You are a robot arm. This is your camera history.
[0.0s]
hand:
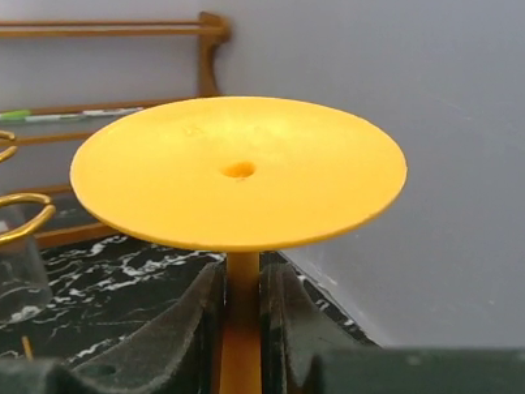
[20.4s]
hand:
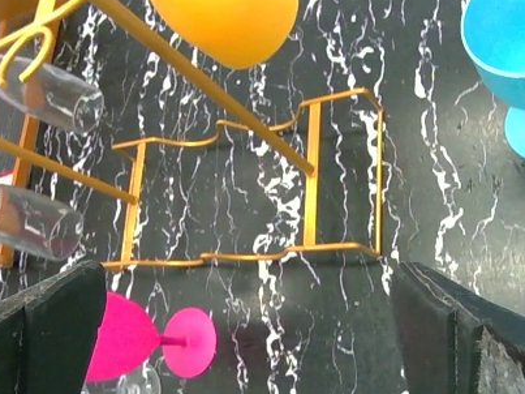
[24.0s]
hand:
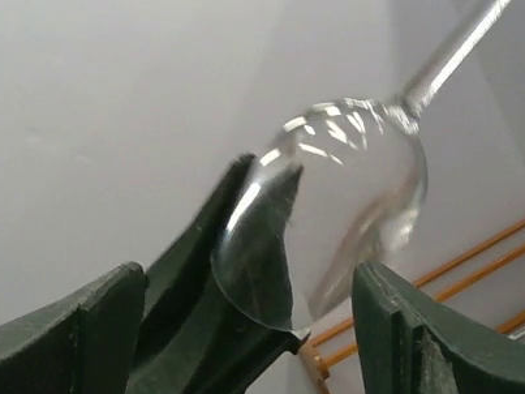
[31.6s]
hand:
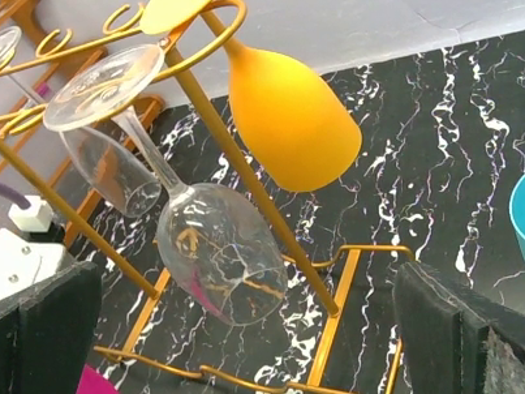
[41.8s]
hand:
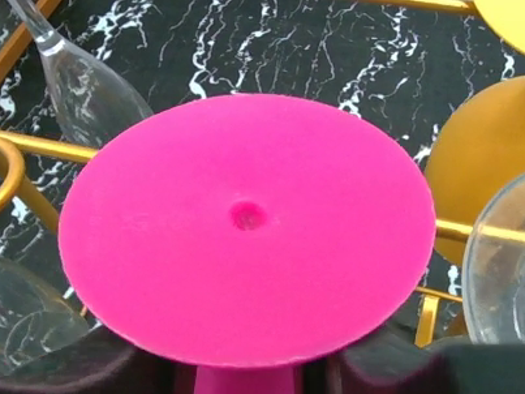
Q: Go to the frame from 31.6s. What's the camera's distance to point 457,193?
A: 21.5 inches.
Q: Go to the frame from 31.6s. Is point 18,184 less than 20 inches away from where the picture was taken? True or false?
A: False.
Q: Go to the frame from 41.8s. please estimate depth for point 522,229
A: 3.9 inches.
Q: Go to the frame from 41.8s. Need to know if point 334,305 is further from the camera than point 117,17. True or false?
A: False.
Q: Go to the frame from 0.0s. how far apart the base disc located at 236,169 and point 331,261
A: 23.1 inches.
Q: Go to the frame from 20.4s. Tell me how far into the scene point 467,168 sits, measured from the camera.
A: 17.8 inches.
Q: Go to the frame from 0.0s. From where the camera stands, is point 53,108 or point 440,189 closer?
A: Point 440,189.
